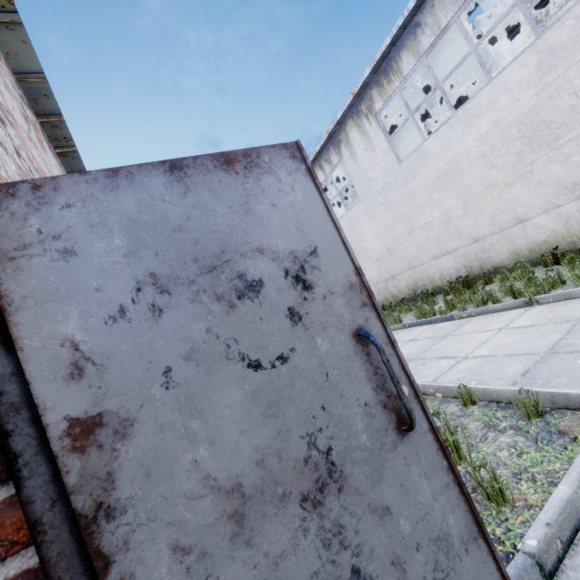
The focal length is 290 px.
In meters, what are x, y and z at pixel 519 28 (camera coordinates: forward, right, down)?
(12.53, 9.93, -11.30)

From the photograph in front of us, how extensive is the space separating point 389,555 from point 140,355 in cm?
108

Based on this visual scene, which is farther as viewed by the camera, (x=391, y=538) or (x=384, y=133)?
(x=384, y=133)

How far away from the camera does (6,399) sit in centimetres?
78

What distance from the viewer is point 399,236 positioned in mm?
11594

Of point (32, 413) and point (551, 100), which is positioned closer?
point (32, 413)

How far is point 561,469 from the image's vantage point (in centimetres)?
180

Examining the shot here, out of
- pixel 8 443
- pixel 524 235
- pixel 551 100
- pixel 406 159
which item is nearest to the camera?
pixel 8 443

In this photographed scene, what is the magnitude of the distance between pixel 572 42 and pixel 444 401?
8.24 m

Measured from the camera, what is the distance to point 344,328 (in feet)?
3.83

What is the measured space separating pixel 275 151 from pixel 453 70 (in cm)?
998

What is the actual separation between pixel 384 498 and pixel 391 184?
1166 centimetres

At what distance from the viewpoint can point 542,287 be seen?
5086 millimetres

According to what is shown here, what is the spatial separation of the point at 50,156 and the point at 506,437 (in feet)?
17.3

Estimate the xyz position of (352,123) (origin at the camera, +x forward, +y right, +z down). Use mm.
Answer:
(11609, 2521, -6657)

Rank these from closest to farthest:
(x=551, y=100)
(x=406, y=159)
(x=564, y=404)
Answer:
(x=564, y=404)
(x=551, y=100)
(x=406, y=159)

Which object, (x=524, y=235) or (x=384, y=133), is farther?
(x=384, y=133)

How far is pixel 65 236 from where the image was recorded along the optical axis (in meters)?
0.89

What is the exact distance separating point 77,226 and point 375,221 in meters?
12.5

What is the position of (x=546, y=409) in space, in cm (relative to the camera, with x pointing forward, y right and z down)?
(239, 211, 98)

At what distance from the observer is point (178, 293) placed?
97 cm

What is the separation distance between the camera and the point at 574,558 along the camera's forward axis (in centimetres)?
134

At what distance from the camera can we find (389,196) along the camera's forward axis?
1133 centimetres
